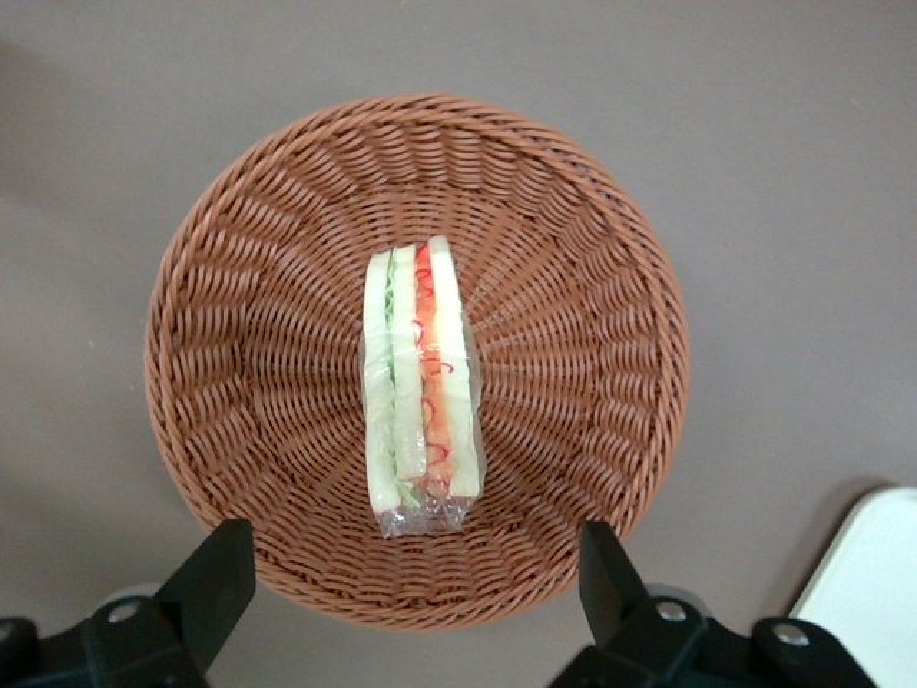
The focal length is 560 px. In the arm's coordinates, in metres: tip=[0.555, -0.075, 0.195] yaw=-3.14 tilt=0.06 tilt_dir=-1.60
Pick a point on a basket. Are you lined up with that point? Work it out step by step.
Basket: at (570, 294)
Going straight down, the gripper lands at: (432, 460)
Gap right in the picture ≈ 0.079 m
Gap up in the picture ≈ 0.068 m
Picture right, in the arm's axes = (cos(yaw), sin(yaw)) = (cos(-3.14), sin(-3.14)) = (-1.000, -0.002)
Picture up, in the arm's axes = (-sin(yaw), cos(yaw)) = (0.002, -1.000)
Move = gap right × picture right + gap up × picture up = 0.079 × (-1.000, -0.002) + 0.068 × (0.002, -1.000) = (-0.079, -0.068) m
Target = tip + move = (0.555, -0.075) + (-0.079, -0.068) = (0.476, -0.143) m
Distance to move = √((-0.079)² + (-0.068)²) = 0.104 m
Lined up (within 0.02 m)? 0.104 ≥ 0.02, so no
